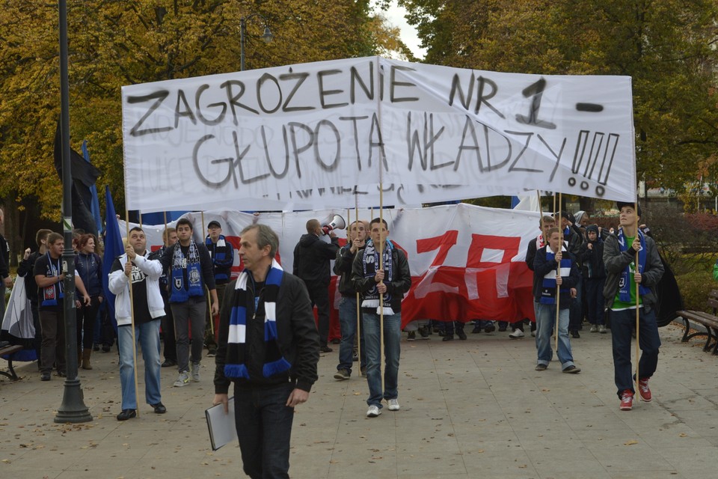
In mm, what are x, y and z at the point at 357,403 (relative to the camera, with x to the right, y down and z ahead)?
(-20, 1731, 9773)

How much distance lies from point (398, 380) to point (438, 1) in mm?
35985

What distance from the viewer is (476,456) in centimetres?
736

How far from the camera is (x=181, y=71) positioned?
28.1 metres

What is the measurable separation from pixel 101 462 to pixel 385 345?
2944 mm

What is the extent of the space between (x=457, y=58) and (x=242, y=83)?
104 feet

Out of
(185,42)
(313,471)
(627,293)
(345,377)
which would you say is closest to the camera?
(313,471)

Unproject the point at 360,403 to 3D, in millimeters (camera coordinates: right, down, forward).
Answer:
(12, 1729, 9719)

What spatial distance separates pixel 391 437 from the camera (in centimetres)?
808

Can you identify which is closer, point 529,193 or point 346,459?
point 346,459

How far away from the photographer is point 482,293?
50.0ft

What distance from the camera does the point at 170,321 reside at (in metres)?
13.1

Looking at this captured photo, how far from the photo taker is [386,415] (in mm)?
9031

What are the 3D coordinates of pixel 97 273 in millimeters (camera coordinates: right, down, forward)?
(-3814, 497, 13461)

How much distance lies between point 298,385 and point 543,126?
5057 mm

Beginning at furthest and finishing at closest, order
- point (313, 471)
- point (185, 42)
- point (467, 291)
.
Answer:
point (185, 42)
point (467, 291)
point (313, 471)

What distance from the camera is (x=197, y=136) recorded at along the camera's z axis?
9.20 m

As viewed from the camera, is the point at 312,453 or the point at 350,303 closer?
the point at 312,453

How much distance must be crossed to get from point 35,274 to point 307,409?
4754mm

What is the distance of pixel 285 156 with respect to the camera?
9180 mm

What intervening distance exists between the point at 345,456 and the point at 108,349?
27.1ft

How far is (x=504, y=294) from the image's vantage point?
15227 mm

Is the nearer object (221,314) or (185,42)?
(221,314)
